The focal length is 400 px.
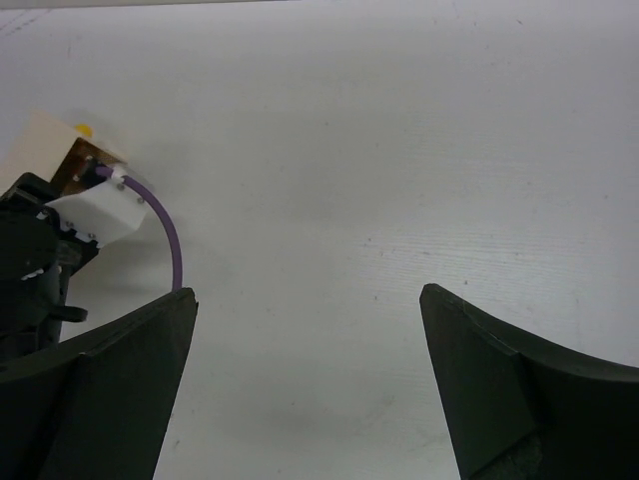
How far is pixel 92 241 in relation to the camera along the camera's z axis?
1.138ft

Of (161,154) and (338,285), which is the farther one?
(161,154)

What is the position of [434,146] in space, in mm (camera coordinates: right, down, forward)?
(117, -100, 408)

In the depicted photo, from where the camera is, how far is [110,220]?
33.0 centimetres

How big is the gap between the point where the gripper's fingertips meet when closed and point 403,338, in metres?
0.251

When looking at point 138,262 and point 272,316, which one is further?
point 138,262

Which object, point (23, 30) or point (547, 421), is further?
point (23, 30)

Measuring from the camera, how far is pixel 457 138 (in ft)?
1.329

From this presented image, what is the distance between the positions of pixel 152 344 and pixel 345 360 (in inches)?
11.44

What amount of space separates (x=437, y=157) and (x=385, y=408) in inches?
9.90

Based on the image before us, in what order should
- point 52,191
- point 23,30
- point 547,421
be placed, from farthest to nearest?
point 23,30 > point 52,191 > point 547,421

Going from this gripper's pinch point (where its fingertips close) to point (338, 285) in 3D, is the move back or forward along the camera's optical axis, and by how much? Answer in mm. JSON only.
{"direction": "forward", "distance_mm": 247}

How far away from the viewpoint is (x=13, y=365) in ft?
0.260

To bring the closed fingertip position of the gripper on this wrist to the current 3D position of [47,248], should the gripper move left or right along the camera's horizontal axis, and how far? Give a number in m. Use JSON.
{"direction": "left", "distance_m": 0.169}

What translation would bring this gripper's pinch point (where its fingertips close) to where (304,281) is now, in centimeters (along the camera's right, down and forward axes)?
(-1.3, 2.0, 25.4)

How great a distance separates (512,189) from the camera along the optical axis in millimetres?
386

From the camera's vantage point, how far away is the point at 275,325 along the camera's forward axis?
1.309ft

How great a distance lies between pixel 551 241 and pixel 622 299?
7.7cm

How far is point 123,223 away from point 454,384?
0.310m

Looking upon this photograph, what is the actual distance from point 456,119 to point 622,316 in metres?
0.240

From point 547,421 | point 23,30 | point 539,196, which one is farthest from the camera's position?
point 23,30

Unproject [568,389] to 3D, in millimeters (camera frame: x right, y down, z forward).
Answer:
(38, 23, 61)

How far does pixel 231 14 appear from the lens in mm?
483

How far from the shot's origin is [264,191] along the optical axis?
1.411ft

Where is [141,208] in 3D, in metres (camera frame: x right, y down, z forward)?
(-0.158, -0.030, 0.344)

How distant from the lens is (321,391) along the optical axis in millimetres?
378

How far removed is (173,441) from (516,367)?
1.337 feet
